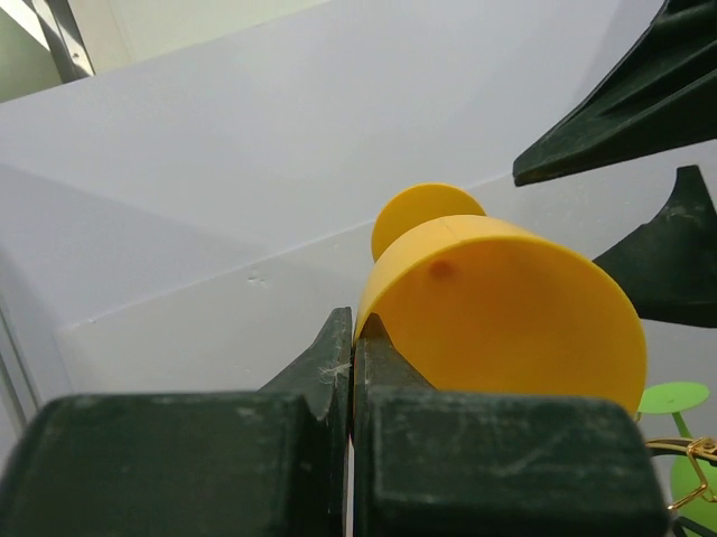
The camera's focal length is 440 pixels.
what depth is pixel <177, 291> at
25.7 in

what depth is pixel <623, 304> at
4.5 in

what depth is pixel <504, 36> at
27.7 in

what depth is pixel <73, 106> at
25.5 in

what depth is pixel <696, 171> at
9.5 in

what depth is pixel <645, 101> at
6.1 in

